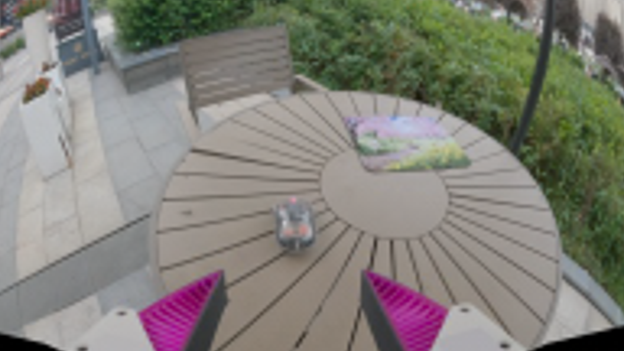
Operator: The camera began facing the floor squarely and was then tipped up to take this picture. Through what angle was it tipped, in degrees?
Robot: 50°
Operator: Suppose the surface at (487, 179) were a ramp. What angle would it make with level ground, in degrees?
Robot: 0°
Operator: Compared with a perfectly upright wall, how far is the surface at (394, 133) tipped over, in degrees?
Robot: 89°
